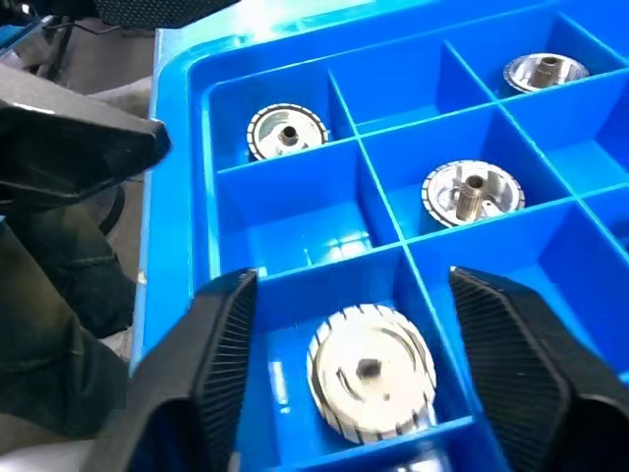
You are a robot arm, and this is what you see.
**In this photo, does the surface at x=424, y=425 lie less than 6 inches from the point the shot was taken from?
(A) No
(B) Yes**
B

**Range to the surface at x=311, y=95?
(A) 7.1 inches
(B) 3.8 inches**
A

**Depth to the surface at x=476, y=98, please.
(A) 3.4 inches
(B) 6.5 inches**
B

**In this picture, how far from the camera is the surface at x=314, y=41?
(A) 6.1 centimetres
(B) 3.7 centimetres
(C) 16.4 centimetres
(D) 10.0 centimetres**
C

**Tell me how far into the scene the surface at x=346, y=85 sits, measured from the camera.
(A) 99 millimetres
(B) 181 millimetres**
B

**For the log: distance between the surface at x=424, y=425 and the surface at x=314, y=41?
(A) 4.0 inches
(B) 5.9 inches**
B

